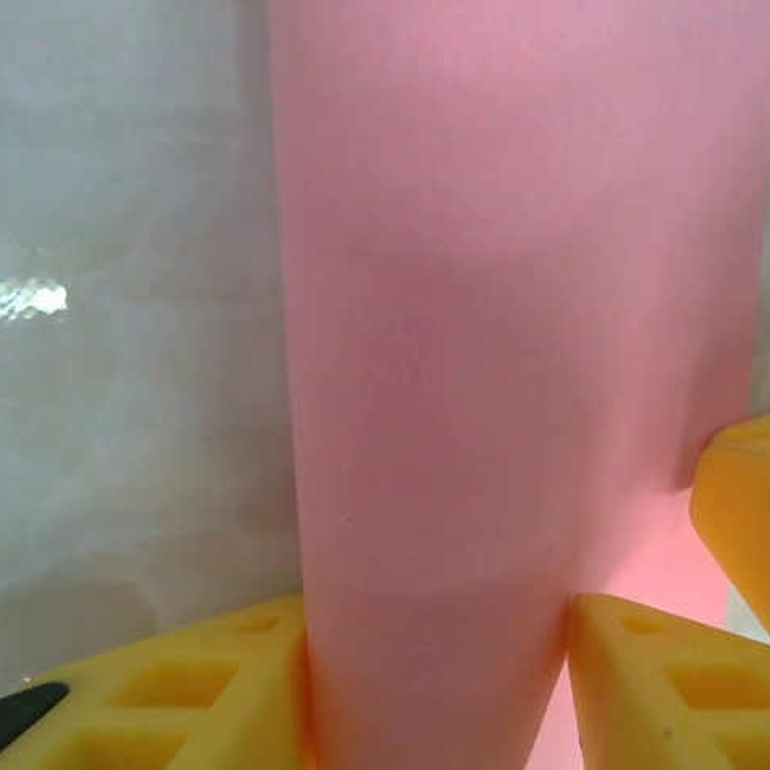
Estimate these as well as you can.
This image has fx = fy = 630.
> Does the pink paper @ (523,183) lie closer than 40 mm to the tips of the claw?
no
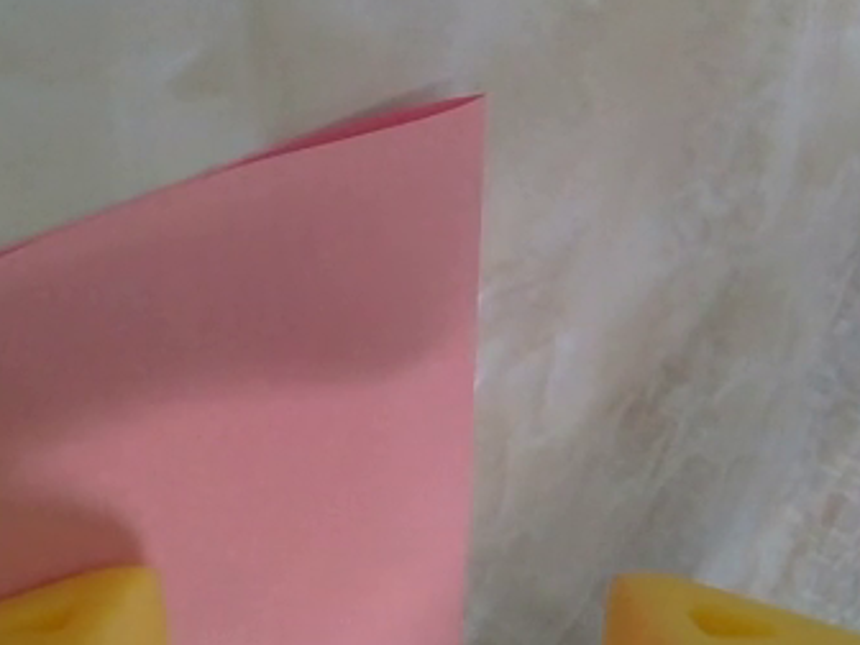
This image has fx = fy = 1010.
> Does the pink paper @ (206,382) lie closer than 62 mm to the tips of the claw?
yes
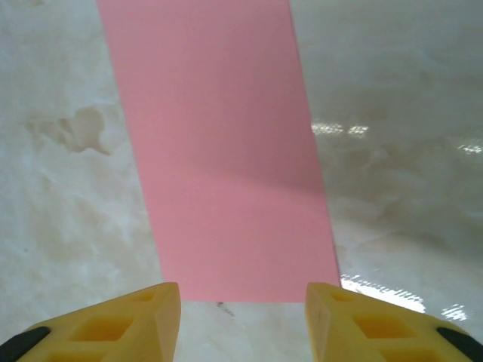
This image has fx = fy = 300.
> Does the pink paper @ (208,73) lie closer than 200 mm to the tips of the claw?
yes
